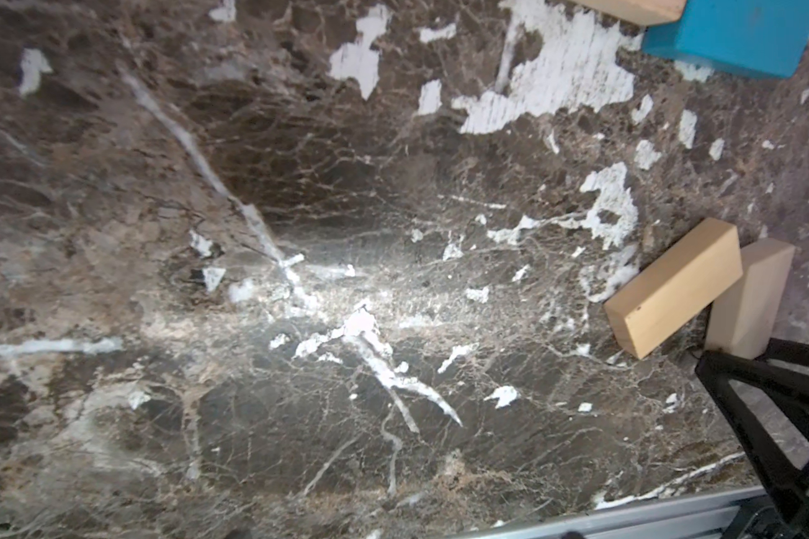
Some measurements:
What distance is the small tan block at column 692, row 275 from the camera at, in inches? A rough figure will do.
About 7 inches from the camera.
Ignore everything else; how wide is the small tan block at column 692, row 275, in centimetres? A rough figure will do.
Roughly 3 centimetres.
